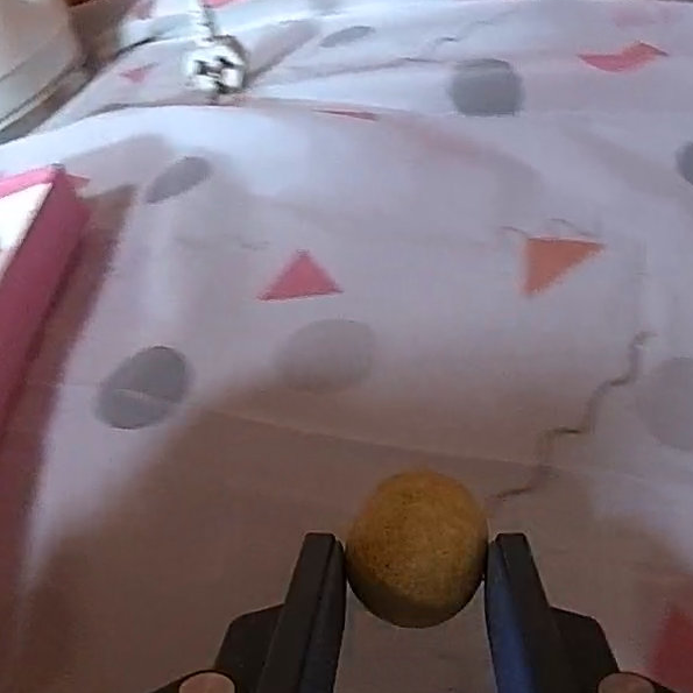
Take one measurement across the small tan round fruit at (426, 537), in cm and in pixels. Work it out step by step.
True span ≈ 2.7 cm
Edge pixels: (373, 615), (463, 485)
Span in the image = sqrt((463 - 373)^2 + (615 - 485)^2) = 158 px
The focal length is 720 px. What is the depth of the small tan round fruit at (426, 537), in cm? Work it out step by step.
Depth = focal length * true span / span in the image = 720 * 2.7 / 158 = 12.3 cm
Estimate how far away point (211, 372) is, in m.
0.21
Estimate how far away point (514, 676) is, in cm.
8.8
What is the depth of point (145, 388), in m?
0.21
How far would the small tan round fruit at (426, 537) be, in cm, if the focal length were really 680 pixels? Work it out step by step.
Depth = focal length * true span / span in the image = 680 * 2.7 / 158 = 11.6 cm
